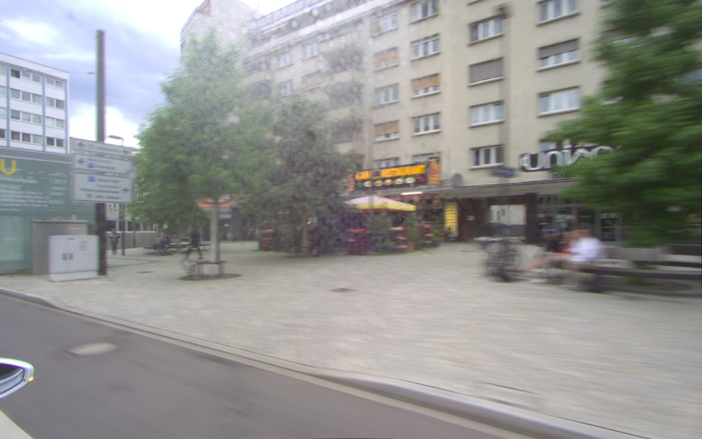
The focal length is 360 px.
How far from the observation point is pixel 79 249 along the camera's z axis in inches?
444

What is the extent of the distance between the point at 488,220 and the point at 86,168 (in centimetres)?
3074

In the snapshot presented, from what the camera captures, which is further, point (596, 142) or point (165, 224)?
point (165, 224)

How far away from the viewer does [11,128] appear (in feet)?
163

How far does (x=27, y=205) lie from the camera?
13.2m

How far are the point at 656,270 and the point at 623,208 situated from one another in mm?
1576

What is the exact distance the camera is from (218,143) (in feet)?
36.9

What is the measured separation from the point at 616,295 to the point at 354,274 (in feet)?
22.4

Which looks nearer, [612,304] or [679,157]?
[612,304]

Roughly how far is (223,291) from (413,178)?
18.4 m

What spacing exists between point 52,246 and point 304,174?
1021 centimetres

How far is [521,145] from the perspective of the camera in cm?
2308

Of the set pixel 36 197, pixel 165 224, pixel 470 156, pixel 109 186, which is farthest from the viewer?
pixel 470 156

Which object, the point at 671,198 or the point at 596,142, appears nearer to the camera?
the point at 671,198

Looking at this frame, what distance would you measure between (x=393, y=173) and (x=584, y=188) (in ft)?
55.6

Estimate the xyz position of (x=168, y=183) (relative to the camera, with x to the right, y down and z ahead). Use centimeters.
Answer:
(-547, -122, 1073)

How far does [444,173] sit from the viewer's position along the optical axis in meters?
25.5

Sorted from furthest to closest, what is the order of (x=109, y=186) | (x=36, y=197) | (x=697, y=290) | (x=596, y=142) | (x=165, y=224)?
(x=165, y=224) > (x=36, y=197) > (x=109, y=186) > (x=596, y=142) > (x=697, y=290)

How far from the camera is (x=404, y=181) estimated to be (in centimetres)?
2500

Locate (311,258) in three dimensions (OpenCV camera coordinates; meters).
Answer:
(-1.90, 1.48, 17.10)

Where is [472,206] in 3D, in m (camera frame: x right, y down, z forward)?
(8.54, -1.36, 25.27)

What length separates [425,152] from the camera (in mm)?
26615

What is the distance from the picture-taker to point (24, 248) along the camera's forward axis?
13.1m
